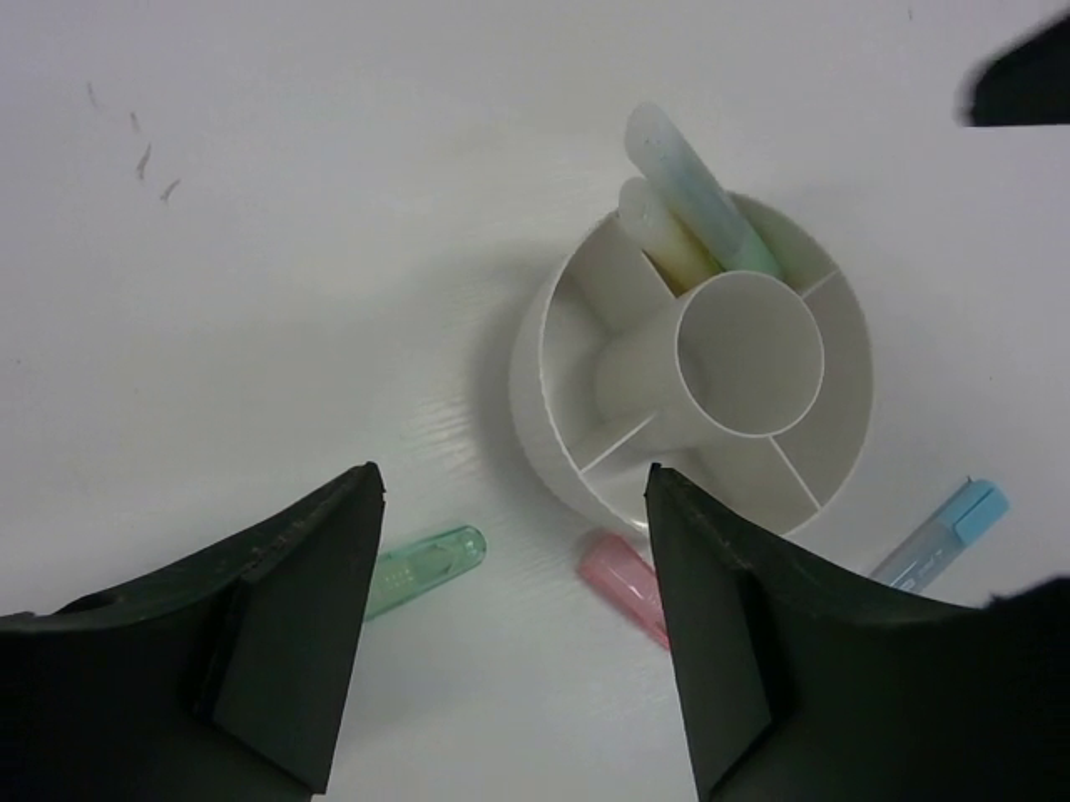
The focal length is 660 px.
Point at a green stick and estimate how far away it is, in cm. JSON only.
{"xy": [420, 570], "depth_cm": 30.5}
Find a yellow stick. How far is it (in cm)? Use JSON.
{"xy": [664, 239], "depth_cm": 25.9}
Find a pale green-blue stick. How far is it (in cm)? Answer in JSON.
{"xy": [711, 187], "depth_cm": 25.2}
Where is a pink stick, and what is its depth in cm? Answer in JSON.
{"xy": [622, 582], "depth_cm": 32.8}
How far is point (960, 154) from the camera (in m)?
0.425
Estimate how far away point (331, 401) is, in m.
0.315
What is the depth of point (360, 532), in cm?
13.4
